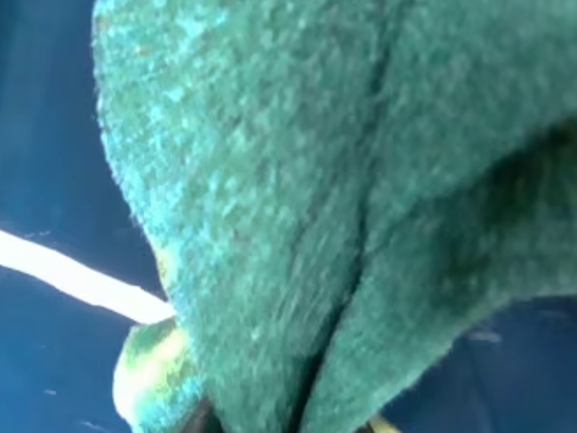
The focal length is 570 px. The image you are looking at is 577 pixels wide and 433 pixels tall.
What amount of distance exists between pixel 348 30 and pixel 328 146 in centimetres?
1.7

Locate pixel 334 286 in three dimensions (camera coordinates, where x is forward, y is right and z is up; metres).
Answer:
(0.091, 0.007, -0.011)

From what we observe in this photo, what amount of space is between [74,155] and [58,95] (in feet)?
0.04

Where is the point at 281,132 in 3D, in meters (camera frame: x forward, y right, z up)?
(0.087, -0.001, 0.013)

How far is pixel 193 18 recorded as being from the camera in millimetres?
85

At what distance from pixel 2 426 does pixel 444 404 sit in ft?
0.37

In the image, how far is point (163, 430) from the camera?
0.10 metres

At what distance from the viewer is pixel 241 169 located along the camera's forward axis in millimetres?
88

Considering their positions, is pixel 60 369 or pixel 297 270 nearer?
pixel 297 270

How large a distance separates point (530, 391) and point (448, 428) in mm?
20

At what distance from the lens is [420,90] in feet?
0.28

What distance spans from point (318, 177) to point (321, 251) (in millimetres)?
12

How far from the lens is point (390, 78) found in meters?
0.09

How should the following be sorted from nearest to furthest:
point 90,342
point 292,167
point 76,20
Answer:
1. point 292,167
2. point 76,20
3. point 90,342

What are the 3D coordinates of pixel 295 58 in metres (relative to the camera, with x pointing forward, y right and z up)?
(0.084, 0.001, 0.023)

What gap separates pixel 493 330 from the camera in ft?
0.40

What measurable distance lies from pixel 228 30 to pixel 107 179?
2.04 inches

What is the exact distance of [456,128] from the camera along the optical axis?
8.8cm

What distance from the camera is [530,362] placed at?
12.3 centimetres

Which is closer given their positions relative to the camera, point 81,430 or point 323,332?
point 323,332

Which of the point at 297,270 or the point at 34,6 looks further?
the point at 34,6

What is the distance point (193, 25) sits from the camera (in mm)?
86

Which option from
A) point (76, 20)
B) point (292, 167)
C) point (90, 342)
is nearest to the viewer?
point (292, 167)
